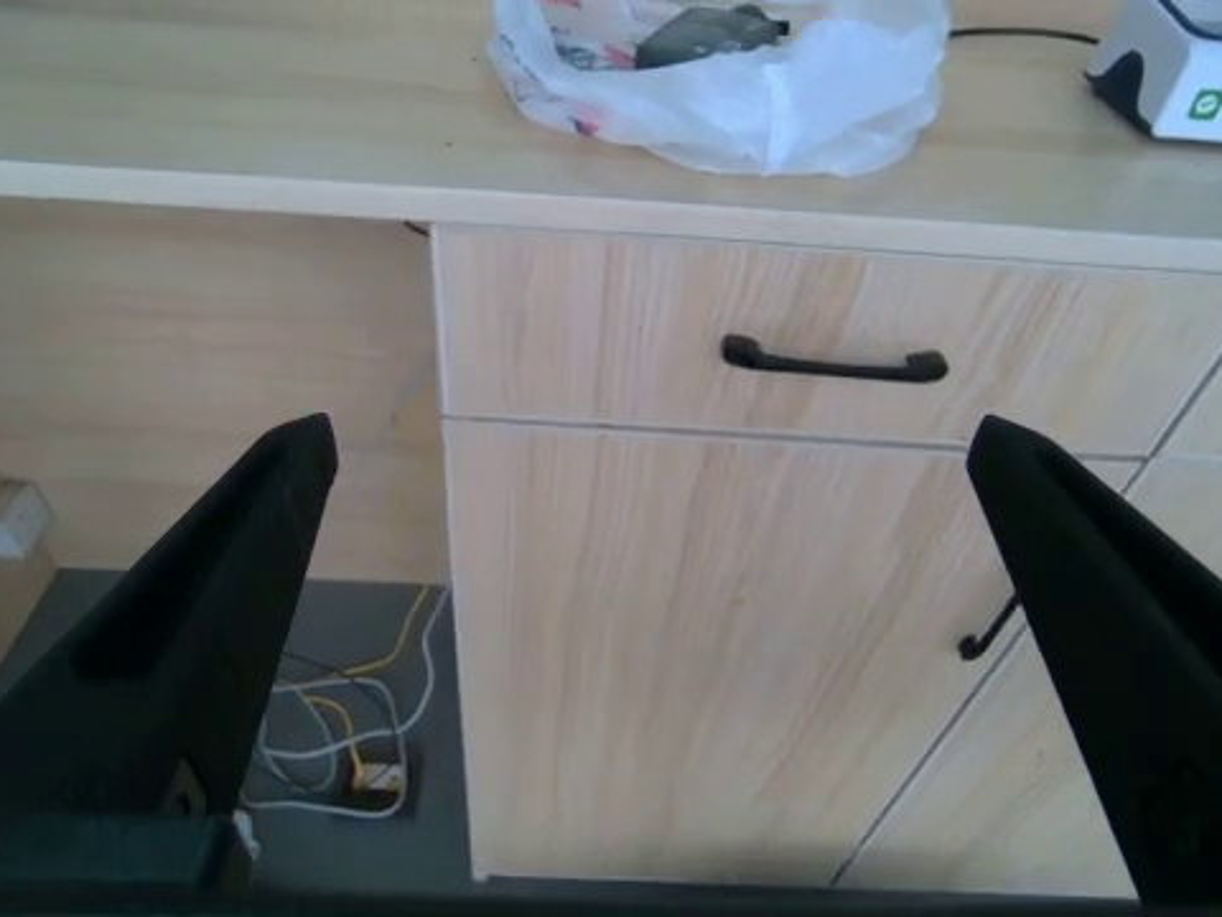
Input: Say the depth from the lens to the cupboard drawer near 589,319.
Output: About 18.6 inches from the camera.
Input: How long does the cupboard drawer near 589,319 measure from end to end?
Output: 17.5 inches.
